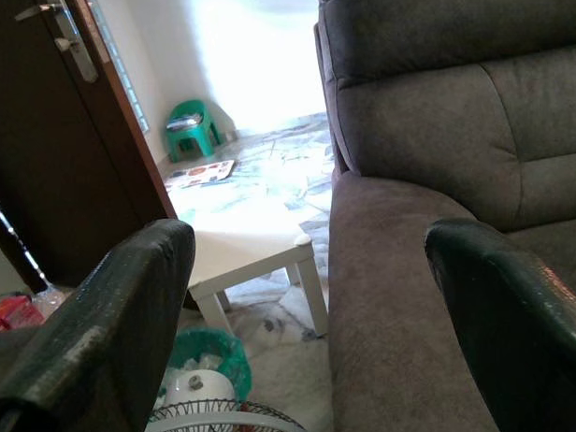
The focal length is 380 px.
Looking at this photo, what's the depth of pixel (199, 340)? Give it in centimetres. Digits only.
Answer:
91.3
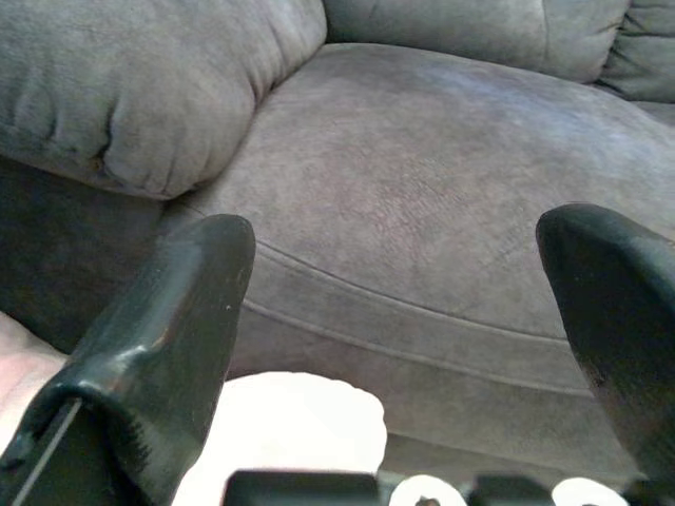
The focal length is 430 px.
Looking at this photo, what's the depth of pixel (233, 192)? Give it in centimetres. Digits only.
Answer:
29.4
